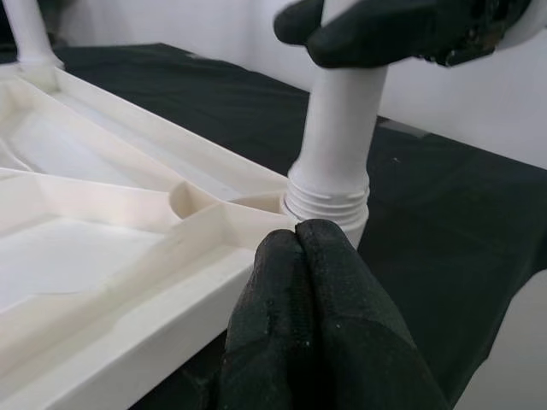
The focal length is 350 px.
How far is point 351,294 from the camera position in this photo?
0.208ft

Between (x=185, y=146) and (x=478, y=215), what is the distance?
0.272m

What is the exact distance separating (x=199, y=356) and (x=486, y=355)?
17.0 cm

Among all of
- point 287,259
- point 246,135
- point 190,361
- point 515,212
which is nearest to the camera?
point 287,259

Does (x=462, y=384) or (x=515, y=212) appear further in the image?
(x=515, y=212)

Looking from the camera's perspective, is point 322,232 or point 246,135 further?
point 246,135

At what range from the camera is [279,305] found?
61mm

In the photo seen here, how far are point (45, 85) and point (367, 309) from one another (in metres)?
0.538

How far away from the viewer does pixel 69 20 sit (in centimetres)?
91.4

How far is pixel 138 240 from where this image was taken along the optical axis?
0.743 feet

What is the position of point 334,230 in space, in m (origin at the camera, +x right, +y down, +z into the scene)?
(0.014, 0.006, 0.086)

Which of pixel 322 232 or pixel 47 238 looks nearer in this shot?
pixel 322 232

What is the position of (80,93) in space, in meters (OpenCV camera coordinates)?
(-0.248, -0.143, 0.438)

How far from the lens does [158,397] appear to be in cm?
14.9

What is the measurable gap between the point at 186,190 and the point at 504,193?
0.320 m

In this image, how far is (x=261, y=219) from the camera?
0.630ft

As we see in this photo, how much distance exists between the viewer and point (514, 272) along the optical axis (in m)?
0.254

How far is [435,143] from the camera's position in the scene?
1.475 feet

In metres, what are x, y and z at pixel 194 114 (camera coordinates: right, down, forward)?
(-0.115, -0.129, 0.488)

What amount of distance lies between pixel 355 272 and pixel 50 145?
359 millimetres

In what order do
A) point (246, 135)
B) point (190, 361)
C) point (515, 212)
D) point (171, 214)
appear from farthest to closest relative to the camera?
1. point (246, 135)
2. point (515, 212)
3. point (171, 214)
4. point (190, 361)

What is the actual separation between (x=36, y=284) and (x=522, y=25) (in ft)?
0.941

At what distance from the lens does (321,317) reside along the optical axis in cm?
6.2
